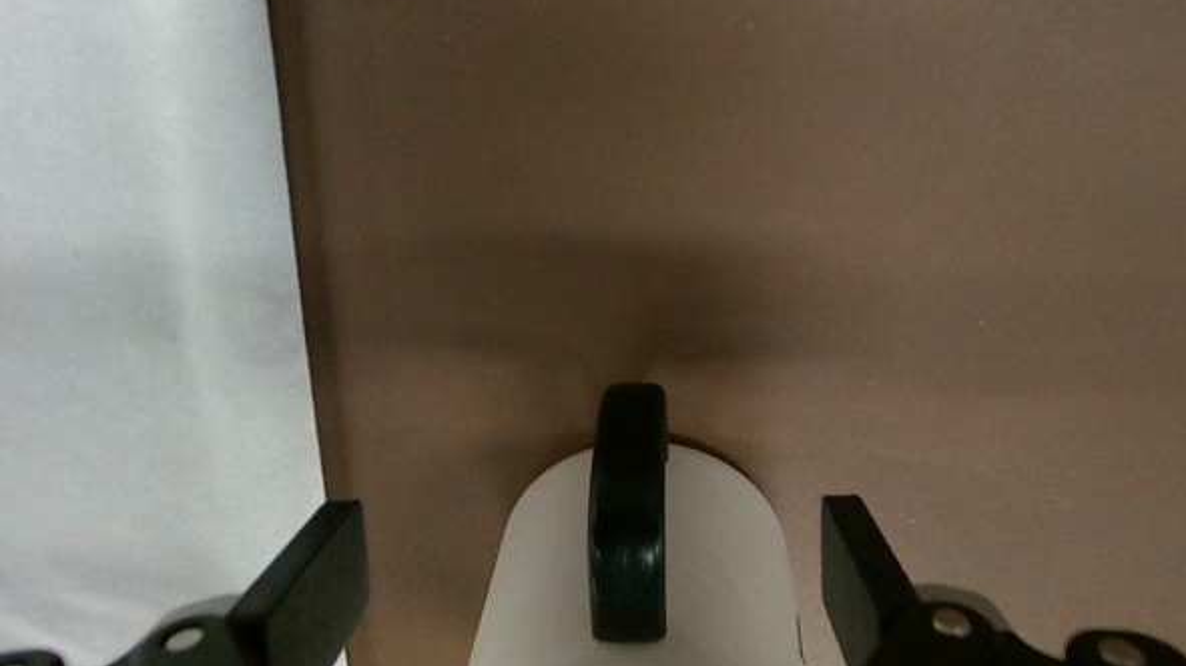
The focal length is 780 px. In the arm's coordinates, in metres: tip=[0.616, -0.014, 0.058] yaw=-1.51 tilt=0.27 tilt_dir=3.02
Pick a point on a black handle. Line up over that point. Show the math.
Black handle: pixel (627, 484)
Going straight down, the gripper lands at: (600, 475)
Offset right in the image ≈ 0.006 m
Offset up in the image ≈ -0.001 m
Image right, in the arm's axes = (cos(yaw), sin(yaw)) = (cos(-1.51), sin(-1.51)) = (0.061, -0.998)
Image up, in the arm's axes = (-sin(yaw), cos(yaw)) = (0.998, 0.061)
Move = offset right · image right + offset up · image up = 0.006 · (0.061, -0.998) + (-0.001) · (0.998, 0.061) = (-0.001, -0.006) m
Target = tip + move = (0.616, -0.014) + (-0.001, -0.006) = (0.615, -0.020) m
Distance to move = √((-0.001)² + (-0.006)²) = 0.006 m
Lined up before the move (within 0.02 m)? 0.006 < 0.02, so yes
